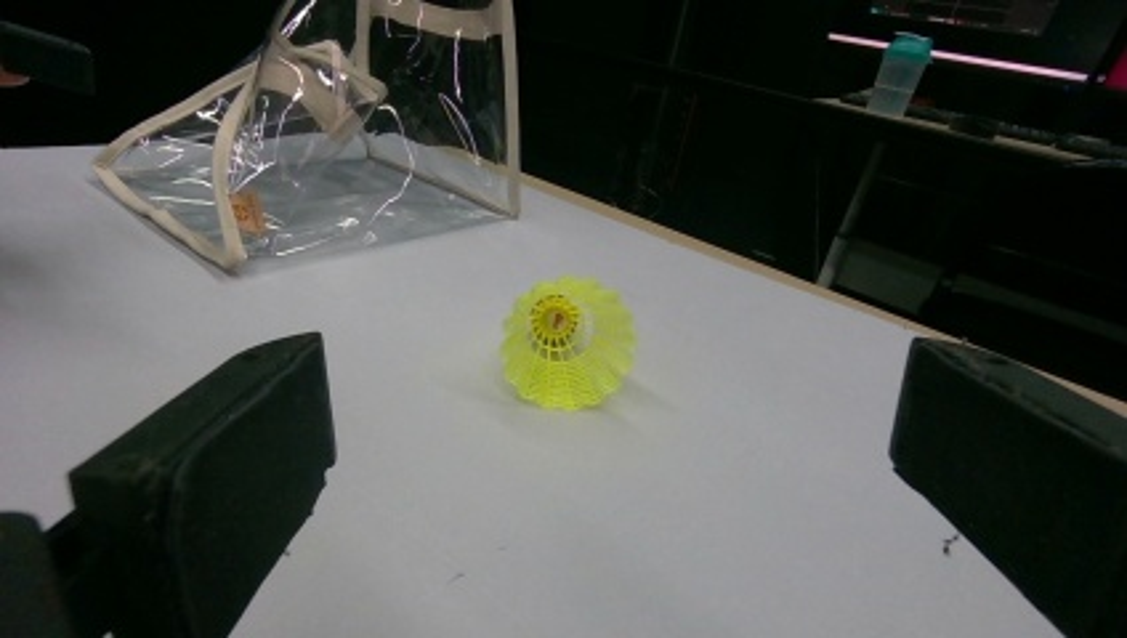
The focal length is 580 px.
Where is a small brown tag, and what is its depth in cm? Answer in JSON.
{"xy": [245, 200], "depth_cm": 36.3}
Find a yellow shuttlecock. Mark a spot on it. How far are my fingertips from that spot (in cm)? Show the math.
Where the fingertips would meet: pixel (607, 362), depth ≈ 11.2 cm
Yellow shuttlecock: pixel (570, 325), depth ≈ 29.4 cm
Ahead = object depth − fingertip depth = 29.4 − 11.2 = 18.2 cm
Right of the fingertips ≈ -0.4 cm
Down from the fingertips ≈ -0.5 cm
Distance = √(ahead² + right² + down²) = √(18.2² + (-0.4)² + (-0.5)²) = 18.2 cm
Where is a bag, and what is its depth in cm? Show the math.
Location: (341, 147)
Edge pixels: (96, 164), (515, 91)
Apparent size = √((515 − 96)² + (164 − 91)²) = 425 px
Actual size ≈ 32.3 cm
Depth = focal length × actual size / apparent size = 580 × 32.3 / 425 = 44.1 cm
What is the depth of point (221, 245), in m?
0.363
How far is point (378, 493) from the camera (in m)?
0.218
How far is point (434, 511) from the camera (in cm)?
21.5
